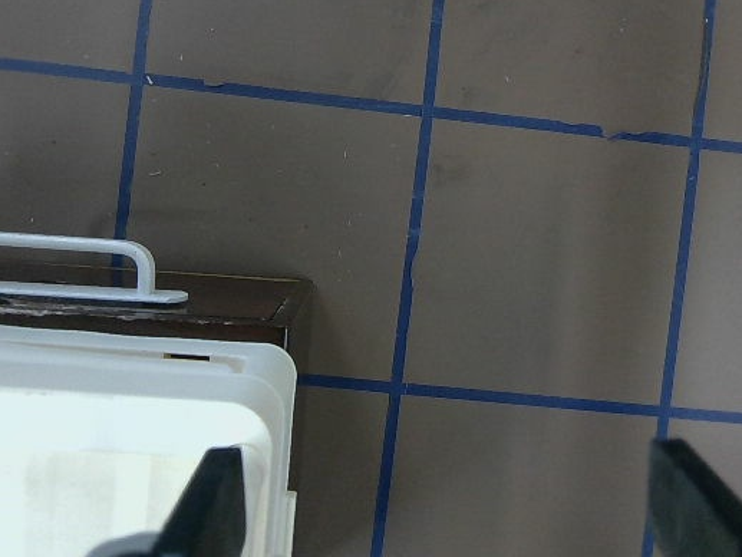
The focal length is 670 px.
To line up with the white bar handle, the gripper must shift left.
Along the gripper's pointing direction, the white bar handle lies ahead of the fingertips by twenty-five centimetres.
